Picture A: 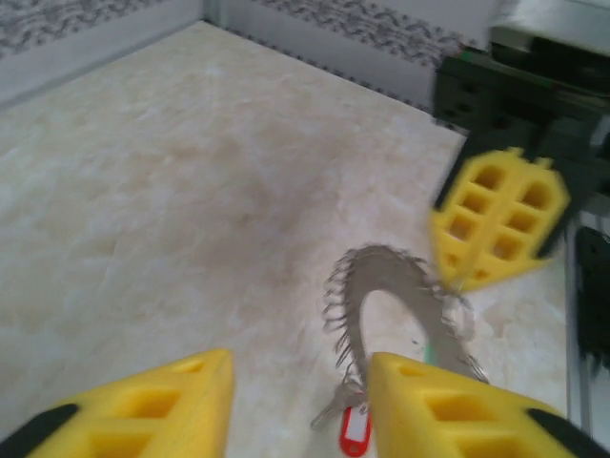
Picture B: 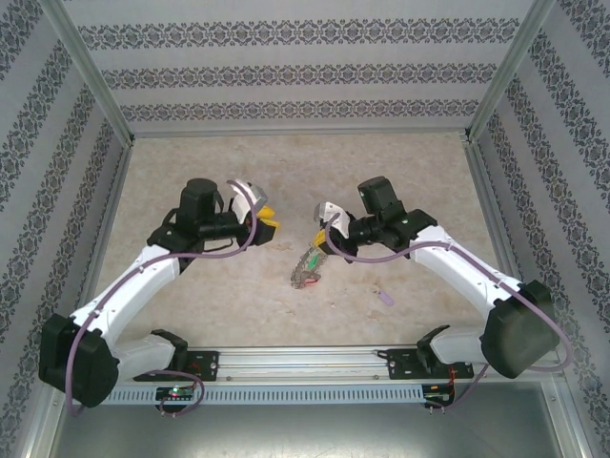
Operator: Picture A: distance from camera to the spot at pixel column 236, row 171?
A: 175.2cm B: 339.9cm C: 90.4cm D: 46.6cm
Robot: D
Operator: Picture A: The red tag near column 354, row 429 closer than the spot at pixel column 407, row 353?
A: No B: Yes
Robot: B
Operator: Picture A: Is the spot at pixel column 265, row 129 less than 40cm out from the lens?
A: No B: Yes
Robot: A
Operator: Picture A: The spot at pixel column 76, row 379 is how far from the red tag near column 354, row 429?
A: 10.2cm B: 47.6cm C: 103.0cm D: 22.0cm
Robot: D
